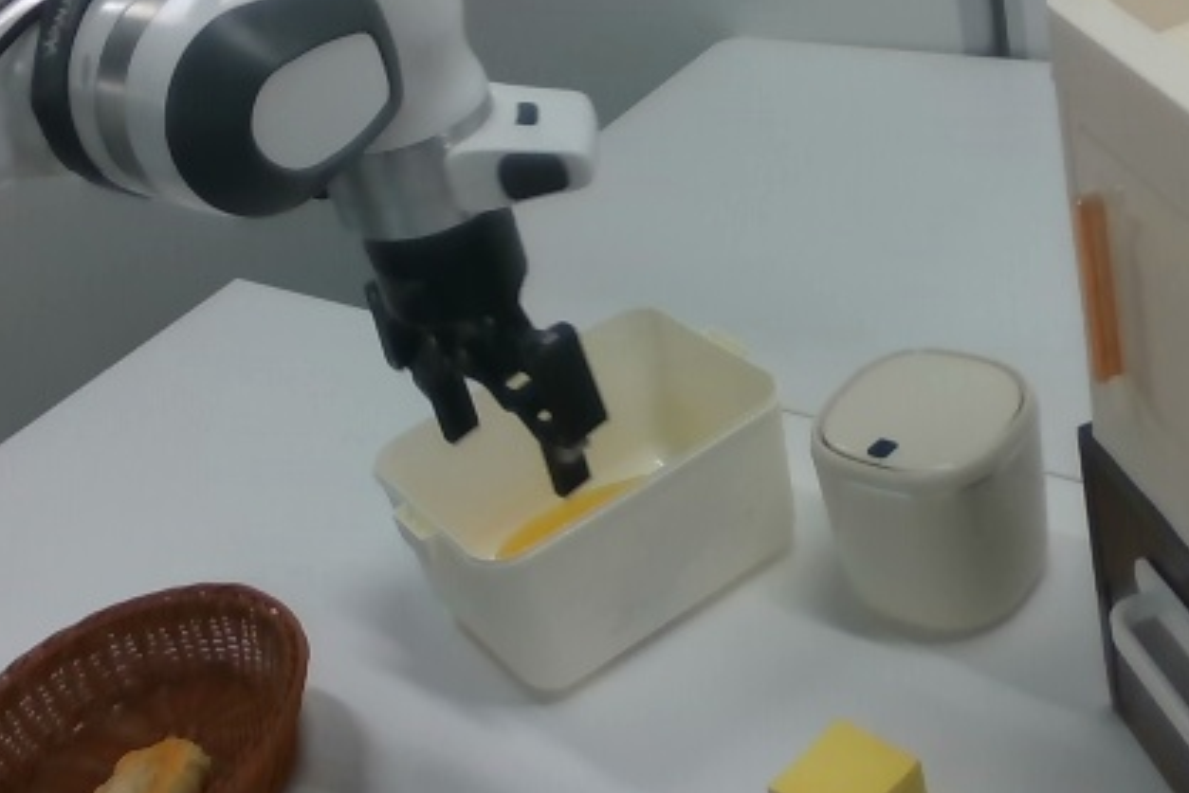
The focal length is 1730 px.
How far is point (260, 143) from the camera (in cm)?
69.1
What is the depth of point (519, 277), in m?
0.855
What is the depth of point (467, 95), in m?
0.790
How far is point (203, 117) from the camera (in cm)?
68.1
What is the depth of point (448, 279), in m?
0.826
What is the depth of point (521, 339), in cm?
84.6
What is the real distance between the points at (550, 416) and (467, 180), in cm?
13.0
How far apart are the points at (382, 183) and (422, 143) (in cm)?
2.7
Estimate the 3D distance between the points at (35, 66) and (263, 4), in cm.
11.2
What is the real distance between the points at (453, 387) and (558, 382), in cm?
12.5
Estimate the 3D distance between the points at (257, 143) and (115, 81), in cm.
6.5
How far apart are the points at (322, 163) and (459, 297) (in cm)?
13.6
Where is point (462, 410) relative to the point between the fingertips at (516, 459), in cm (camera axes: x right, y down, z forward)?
-3.2, -2.6, 2.1
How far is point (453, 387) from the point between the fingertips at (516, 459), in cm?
5.4
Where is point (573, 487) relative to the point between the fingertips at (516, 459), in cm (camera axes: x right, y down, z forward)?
3.3, 1.2, -4.4
